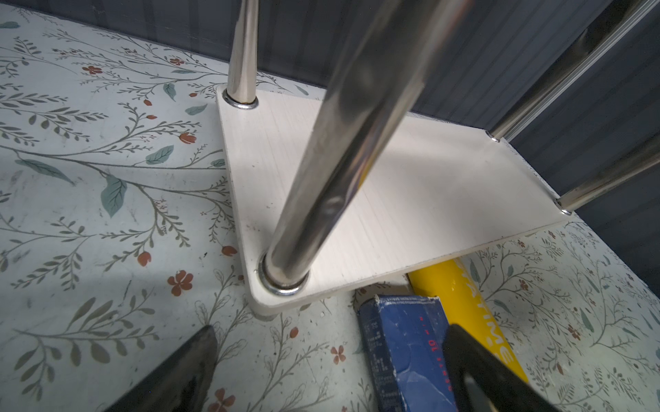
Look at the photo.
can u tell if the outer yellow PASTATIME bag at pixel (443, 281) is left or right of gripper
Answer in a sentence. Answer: Aligning the TCP with the outer yellow PASTATIME bag at pixel (443, 281) requires a shift to the right.
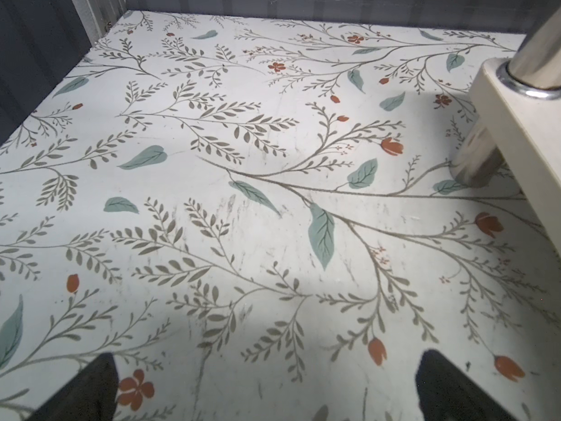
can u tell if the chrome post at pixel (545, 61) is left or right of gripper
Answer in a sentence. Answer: Aligning the TCP with the chrome post at pixel (545, 61) requires a shift to the right.
